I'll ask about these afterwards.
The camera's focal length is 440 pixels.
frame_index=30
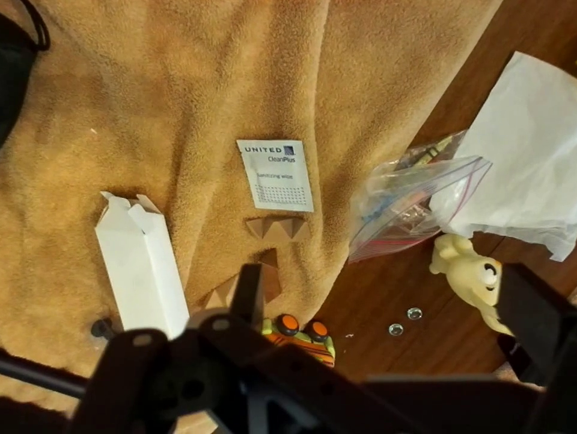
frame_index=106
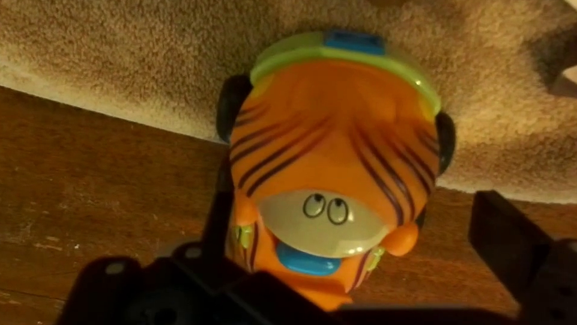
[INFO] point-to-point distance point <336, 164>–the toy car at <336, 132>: 0.011 m
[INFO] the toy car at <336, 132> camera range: 0.146 m
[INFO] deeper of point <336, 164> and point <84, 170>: point <84, 170>
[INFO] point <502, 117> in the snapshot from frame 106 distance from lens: 0.188 m
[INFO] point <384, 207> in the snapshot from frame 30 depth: 0.402 m
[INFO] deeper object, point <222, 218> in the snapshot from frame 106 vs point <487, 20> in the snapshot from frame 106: point <487, 20> in the snapshot from frame 106
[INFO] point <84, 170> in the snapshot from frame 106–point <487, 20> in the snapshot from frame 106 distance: 0.212 m
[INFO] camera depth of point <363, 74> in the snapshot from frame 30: 0.382 m
